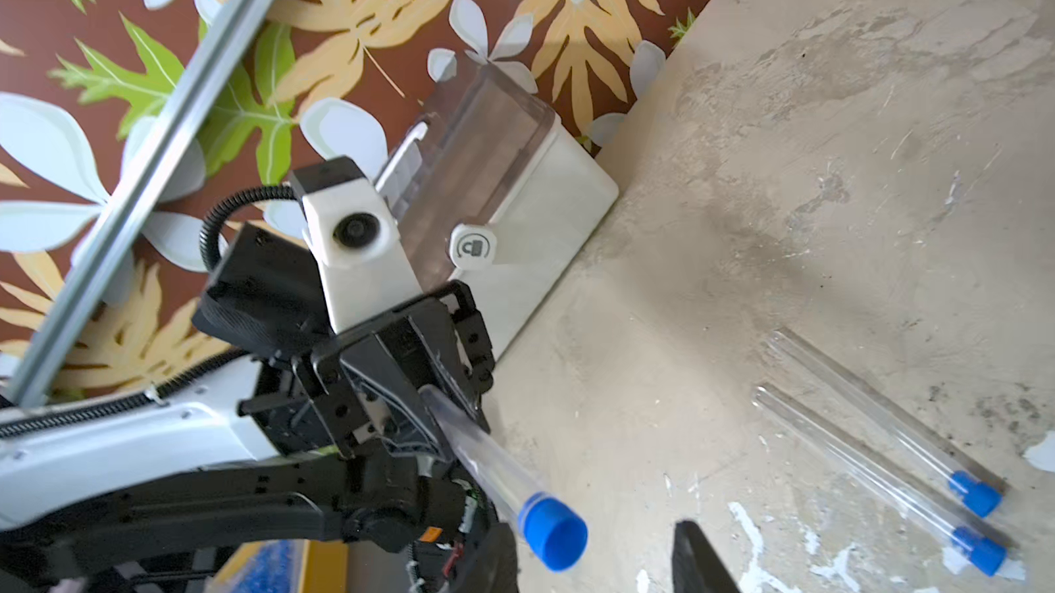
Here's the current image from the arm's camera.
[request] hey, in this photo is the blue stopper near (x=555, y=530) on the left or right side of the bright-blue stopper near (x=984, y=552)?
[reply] Left.
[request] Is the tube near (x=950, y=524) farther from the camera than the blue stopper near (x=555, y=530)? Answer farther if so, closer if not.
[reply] Farther.
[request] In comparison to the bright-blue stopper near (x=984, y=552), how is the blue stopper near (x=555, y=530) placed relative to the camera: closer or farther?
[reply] Closer.
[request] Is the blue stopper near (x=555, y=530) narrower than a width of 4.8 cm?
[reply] Yes.
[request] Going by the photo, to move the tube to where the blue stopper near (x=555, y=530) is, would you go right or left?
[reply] Left.
